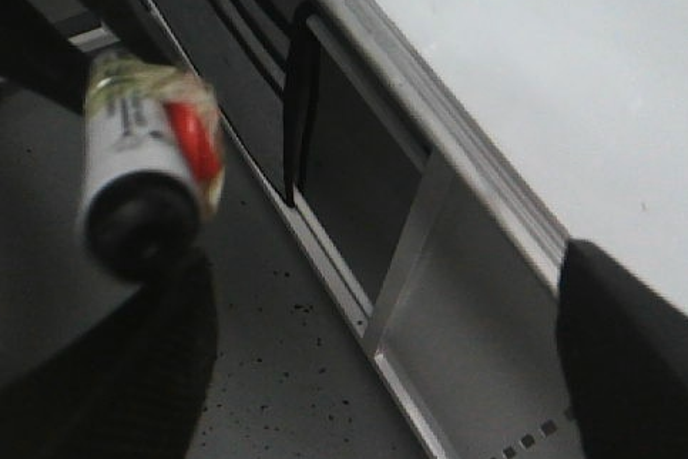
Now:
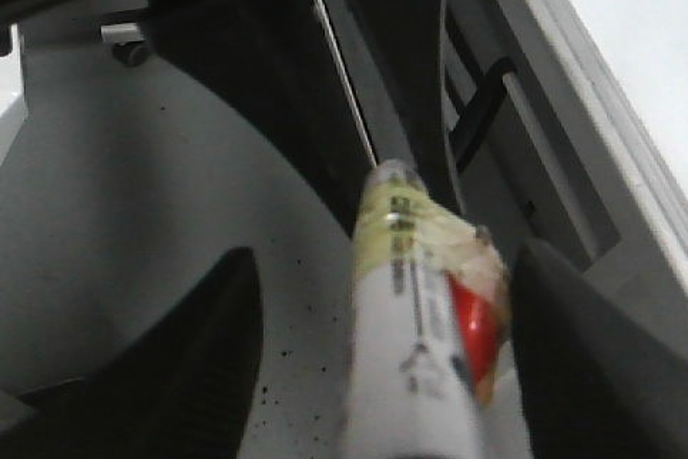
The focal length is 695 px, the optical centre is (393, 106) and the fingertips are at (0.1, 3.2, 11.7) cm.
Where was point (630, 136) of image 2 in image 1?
[386, 39]
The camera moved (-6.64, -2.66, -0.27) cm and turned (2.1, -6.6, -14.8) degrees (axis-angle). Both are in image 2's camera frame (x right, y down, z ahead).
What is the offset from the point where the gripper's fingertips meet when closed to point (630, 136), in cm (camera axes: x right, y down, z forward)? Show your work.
Same point in image 1: (386, 39)
Lens distortion: small
With the camera's turn undone = (386, 39) rotated by (-2.1, 6.6, 14.8) degrees = (480, 75)
Parallax in x = 480 - 630 = -150 px
Pixels from centre = 480 - 393 = 87 px
Depth = (focal length × move right - pixels from centre × move ahead) / parallax = (695 × (-6.64) - 87 × (-0.27)) / (-150) = (-4614.8 - (-23.49)) / (-150) = -4591.31 / (-150) = 30.6 cm
Right of the camera = (x - centre x) × depth / focal length = (630 - 393) × 30.6 / 695 = 10.4 cm
Down from the camera = (y - centre y) × depth / focal length = (136 - 106) × 30.6 / 695 = 1.3 cm
Offset = (right, down, depth) - fingertips = (10.4, 1.3, 30.6) - (0.1, 3.2, 11.7) = (10.3, -1.9, 18.9) cm
Between the fingers? no
